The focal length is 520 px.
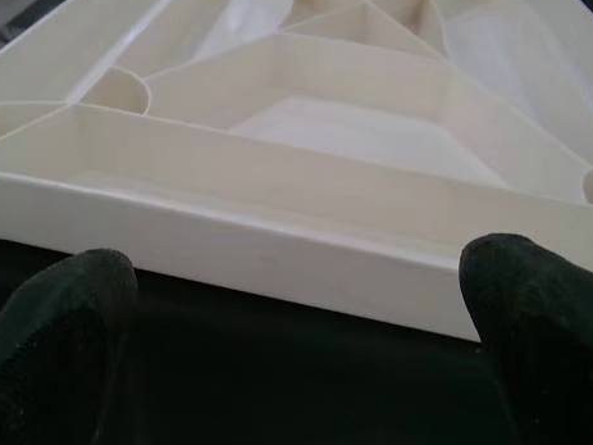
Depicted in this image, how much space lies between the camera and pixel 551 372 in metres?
0.076

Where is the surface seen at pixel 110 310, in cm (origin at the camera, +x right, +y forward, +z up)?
(-3.1, 8.3, -1.5)

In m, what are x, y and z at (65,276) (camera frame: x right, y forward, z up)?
(-0.036, 0.079, -0.008)

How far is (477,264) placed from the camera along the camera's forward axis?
98mm

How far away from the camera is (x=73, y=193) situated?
5.93 inches

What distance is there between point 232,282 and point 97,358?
10.1 centimetres

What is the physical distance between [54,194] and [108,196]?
0.016 metres

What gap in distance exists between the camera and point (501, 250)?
93 millimetres

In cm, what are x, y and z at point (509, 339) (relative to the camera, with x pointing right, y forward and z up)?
(3.3, 8.4, -1.8)

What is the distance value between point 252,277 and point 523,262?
10.5 cm

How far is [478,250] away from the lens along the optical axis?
99 mm

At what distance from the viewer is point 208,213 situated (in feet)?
0.537

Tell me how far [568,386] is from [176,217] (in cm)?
12.1

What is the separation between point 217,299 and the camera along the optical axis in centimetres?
18.3

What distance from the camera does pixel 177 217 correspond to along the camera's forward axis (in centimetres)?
16.4

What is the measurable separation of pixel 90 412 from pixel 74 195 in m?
0.090

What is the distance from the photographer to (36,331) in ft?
0.212
